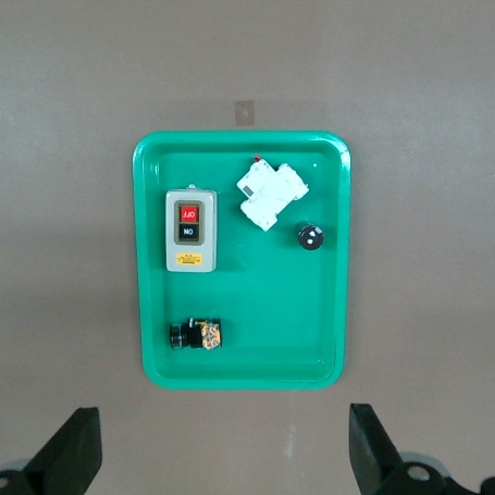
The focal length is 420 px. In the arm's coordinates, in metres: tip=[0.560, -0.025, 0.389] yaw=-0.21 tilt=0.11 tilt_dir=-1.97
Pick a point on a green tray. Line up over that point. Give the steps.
Green tray: at (275, 293)
Going straight down, the gripper lands at: (251, 243)
Gap right in the image ~ 0.031 m
Gap up in the image ~ -0.067 m
Image right, in the arm's axes = (cos(yaw), sin(yaw)) = (cos(-0.21), sin(-0.21)) = (0.978, -0.208)
Image up, in the arm's axes = (-sin(yaw), cos(yaw)) = (0.208, 0.978)
Move = gap right * image right + gap up * image up = 0.031 * (0.978, -0.208) + (-0.067) * (0.208, 0.978) = (0.016, -0.072) m
New position = tip + move = (0.560, -0.025) + (0.016, -0.072) = (0.576, -0.097) m
Distance to move = sqrt(0.016**2 + (-0.072)**2) = 0.074 m
Lined up before moving (within 0.02 m)? 0.074 >= 0.02, so no
